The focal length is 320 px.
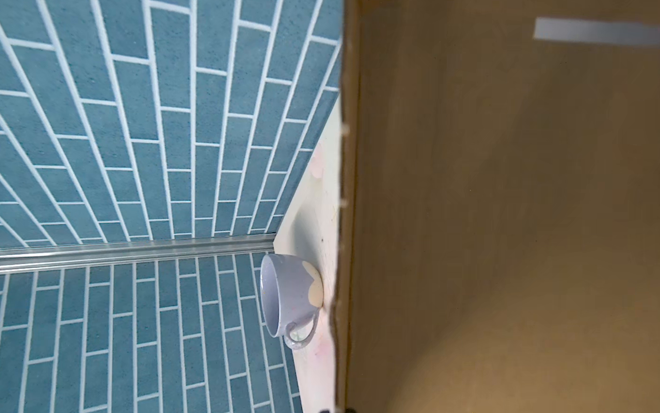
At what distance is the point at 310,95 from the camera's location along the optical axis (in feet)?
1.55

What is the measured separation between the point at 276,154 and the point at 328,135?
13.4cm

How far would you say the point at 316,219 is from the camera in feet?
1.66

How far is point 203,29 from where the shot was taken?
0.36m

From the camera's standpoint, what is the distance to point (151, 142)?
47.2 centimetres

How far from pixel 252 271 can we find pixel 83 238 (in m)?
0.34

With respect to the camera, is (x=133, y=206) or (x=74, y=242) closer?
(x=133, y=206)

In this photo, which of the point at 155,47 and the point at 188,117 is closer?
the point at 155,47

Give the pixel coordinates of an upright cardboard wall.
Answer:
(560, 266)

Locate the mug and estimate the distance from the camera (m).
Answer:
[290,300], 0.439 m

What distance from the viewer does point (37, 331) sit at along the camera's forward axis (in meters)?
0.57

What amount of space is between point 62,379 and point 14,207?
289mm

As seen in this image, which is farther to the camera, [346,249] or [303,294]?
[303,294]

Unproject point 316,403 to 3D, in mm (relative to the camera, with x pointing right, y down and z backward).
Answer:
(-23, 328, -532)

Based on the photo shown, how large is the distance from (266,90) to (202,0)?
124 mm

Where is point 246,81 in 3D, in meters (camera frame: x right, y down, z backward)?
(-0.106, -0.146, -0.429)

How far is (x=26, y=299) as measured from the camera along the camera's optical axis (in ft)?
1.93

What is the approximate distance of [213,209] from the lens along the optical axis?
659mm

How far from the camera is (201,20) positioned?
0.36 m
